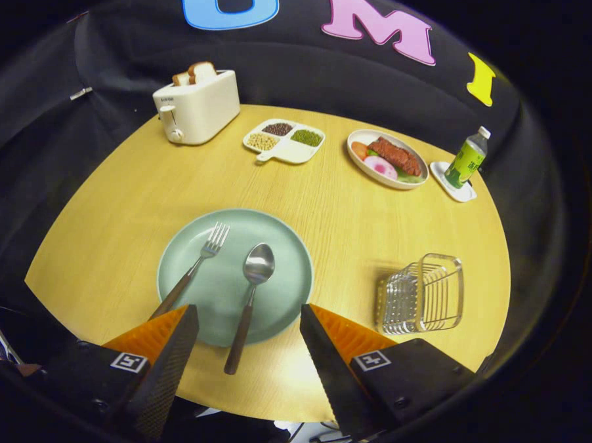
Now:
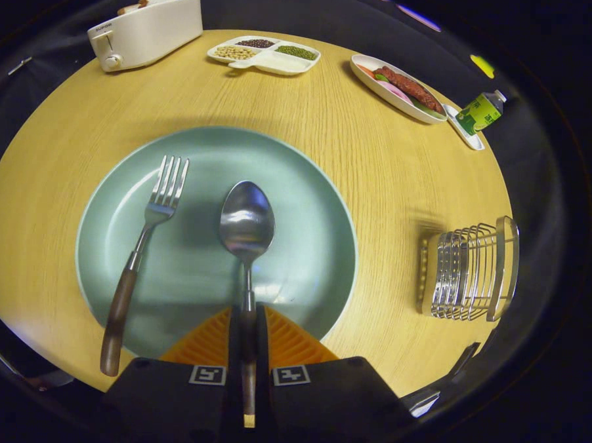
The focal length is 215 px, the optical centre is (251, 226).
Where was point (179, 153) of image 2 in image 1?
[224, 221]
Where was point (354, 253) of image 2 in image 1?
[311, 282]
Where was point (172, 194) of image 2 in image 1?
[217, 244]
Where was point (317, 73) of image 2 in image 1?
[319, 157]
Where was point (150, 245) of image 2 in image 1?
[199, 269]
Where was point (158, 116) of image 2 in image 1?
[210, 194]
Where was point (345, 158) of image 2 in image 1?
[324, 227]
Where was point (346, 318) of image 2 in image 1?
hidden
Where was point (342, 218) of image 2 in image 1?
[307, 263]
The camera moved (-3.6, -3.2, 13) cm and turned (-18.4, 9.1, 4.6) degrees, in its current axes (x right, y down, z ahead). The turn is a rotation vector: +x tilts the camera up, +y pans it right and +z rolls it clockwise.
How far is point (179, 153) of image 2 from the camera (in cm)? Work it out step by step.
In image 1: (224, 221)
Lens distortion: too large to triangulate
Depth by eye ≈ 16.4 cm
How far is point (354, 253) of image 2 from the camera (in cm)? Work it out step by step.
In image 1: (311, 282)
Lens distortion: too large to triangulate
Depth by eye ≈ 13.7 cm
